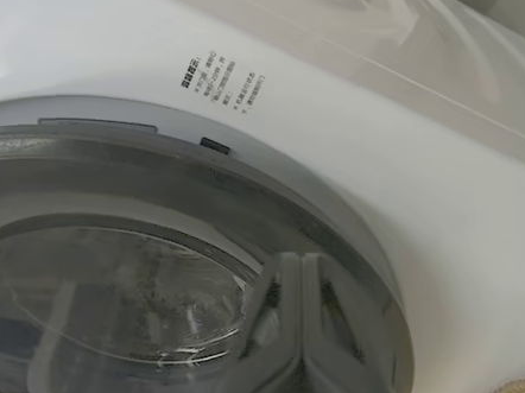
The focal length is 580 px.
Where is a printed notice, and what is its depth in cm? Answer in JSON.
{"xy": [217, 77], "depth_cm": 34.9}
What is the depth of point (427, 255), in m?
0.43
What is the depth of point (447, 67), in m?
0.45
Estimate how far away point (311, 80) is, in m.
0.35
